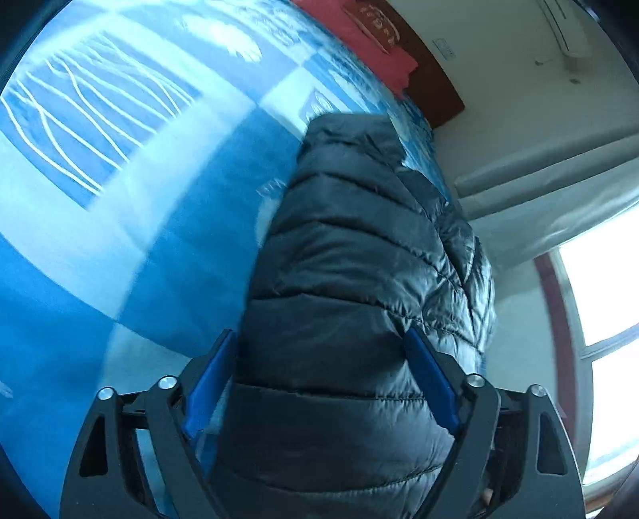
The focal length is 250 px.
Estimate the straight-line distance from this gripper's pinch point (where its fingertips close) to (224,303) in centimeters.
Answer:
6.0

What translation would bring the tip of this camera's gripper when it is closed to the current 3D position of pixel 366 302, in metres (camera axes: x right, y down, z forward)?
(0.022, -0.018, -0.016)

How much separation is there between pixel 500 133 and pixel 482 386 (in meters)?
1.515

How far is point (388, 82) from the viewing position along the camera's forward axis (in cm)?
93.9

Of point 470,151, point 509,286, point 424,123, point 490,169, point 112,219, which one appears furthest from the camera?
point 424,123

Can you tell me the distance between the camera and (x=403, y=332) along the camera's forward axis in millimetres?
116

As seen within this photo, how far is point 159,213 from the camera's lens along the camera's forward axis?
0.393 ft

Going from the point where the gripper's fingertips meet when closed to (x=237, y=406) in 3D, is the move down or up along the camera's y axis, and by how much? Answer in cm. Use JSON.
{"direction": "down", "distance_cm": 3.1}

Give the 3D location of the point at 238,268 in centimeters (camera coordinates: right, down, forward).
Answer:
(-5.3, 0.1, 15.3)

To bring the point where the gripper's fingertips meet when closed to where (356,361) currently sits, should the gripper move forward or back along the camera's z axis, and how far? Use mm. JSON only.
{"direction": "back", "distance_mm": 30}

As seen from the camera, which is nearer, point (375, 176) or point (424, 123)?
point (375, 176)

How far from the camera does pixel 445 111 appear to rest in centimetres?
130.4

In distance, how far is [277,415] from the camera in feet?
0.290

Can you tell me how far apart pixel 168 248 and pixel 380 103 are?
0.760m

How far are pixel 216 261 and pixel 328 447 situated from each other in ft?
0.393

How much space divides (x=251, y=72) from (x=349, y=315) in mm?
293

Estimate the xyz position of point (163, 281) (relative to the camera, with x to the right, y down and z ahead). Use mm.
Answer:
(-86, 8, 114)

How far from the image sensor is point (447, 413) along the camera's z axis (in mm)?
64

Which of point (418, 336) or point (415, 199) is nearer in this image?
point (418, 336)

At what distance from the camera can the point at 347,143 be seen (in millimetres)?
181

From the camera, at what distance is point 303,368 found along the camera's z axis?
9.8cm

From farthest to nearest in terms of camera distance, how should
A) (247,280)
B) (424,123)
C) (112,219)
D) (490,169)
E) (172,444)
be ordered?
(424,123), (490,169), (247,280), (112,219), (172,444)

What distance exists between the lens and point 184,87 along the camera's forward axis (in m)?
0.144

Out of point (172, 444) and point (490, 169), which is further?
point (490, 169)

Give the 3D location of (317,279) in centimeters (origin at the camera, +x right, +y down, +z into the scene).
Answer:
(-0.2, 0.6, 11.9)

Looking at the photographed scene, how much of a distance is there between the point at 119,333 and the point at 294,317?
9.0cm

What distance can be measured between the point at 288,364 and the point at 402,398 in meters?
0.057
